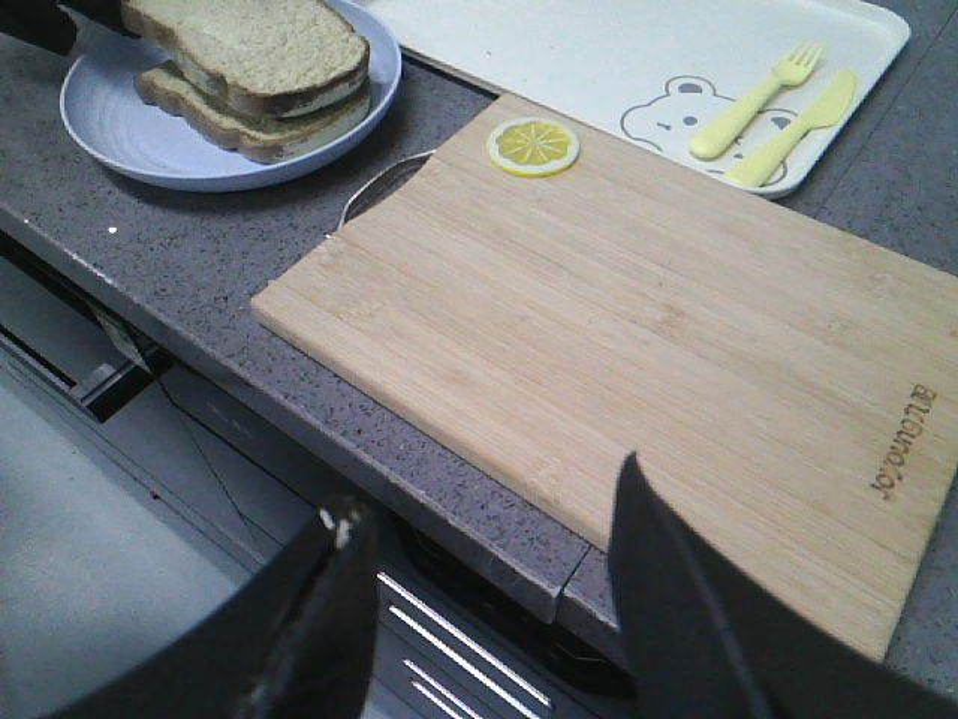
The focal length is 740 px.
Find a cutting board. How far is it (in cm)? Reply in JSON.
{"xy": [571, 321], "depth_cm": 38.1}
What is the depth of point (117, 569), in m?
1.155
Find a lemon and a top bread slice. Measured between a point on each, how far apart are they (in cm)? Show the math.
Lemon: pixel (527, 146), depth ≈ 46.3 cm
Top bread slice: pixel (274, 59), depth ≈ 46.1 cm
Difference in the image plane ≈ 16.6 cm
Depth difference = 46.3 − 46.1 = 0.2 cm
Distance = √(difference in the image plane² + depth difference²) = √(16.6² + 0.2²) = 16.6 cm
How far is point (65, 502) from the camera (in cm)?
122.4
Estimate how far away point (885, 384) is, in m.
0.355
